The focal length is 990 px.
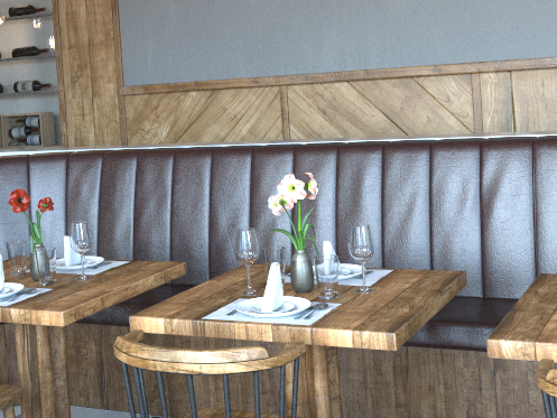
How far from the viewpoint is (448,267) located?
435 cm

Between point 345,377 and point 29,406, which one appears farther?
point 345,377

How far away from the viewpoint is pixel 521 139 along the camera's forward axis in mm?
4289

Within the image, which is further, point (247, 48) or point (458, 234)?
point (247, 48)

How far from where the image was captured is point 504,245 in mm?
4253

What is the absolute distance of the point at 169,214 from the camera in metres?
4.90

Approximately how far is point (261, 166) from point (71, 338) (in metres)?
1.20

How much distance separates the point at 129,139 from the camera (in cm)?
753

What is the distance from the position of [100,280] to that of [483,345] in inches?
57.0

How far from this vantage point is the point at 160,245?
4904mm

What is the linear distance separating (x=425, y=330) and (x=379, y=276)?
0.51m

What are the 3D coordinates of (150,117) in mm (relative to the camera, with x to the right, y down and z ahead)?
(-962, -690, 7433)

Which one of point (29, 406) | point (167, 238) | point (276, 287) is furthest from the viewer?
point (167, 238)

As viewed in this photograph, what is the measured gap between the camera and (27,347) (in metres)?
3.77

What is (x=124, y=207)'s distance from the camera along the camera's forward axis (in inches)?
197

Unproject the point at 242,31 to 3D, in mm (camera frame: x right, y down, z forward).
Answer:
(-252, -1266, 7047)

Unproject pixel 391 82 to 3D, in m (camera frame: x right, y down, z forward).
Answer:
(0.75, -0.85, 6.67)

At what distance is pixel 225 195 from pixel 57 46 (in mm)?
3465

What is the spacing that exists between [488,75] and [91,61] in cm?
302

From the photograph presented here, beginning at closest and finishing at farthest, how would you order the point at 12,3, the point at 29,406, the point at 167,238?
1. the point at 29,406
2. the point at 167,238
3. the point at 12,3

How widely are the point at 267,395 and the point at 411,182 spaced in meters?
1.10

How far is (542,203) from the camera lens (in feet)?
13.8

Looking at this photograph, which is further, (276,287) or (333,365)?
(333,365)
